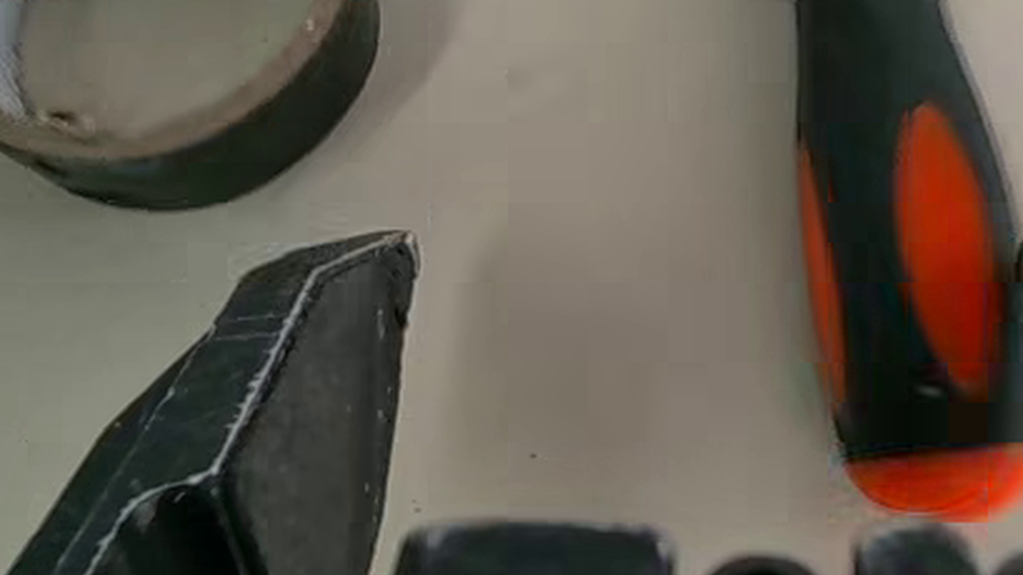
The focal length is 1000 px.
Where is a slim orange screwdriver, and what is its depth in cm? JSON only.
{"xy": [909, 241], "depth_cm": 11.3}
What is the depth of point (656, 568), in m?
0.055
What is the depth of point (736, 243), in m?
0.132
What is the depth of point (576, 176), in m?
0.133
